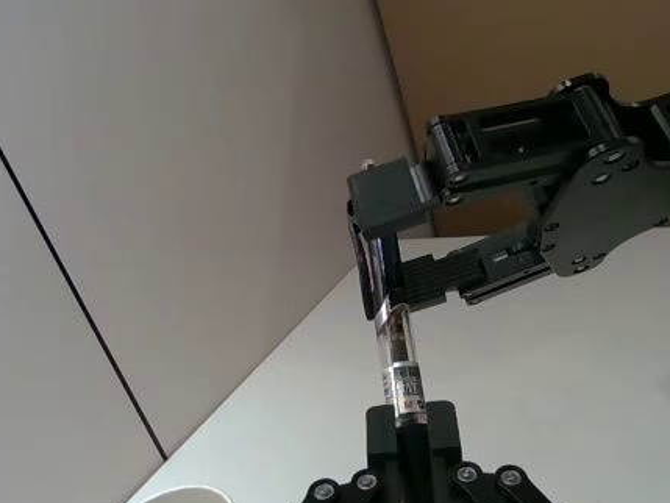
What's the length of the vector from point (66, 335) to point (311, 50)?
A: 44.6 centimeters
B: 22.3 centimeters
C: 11.1 centimeters
Answer: A
Is point (53, 369) nearer than 100 centimeters to the camera or not?
A: Yes
B: No
Answer: A
Point (602, 475) is less than 70 centimeters from camera, true?
A: No
B: Yes
Answer: B
Of the two, point (66, 335) and point (575, 174), which one is farther back?
A: point (575, 174)
B: point (66, 335)
Answer: B
What is the distance between the camera and point (311, 50)?
A: 28.4 centimeters
B: 46.6 centimeters
C: 76.4 centimeters
Answer: C
Guess how far point (213, 214) is from the lens.
A: 35.6 centimeters
B: 113.0 centimeters
C: 63.4 centimeters
D: 201.3 centimeters
Answer: C
What is the distance between the camera and point (163, 189)?
A: 58.6 centimeters
B: 106.3 centimeters
Answer: A
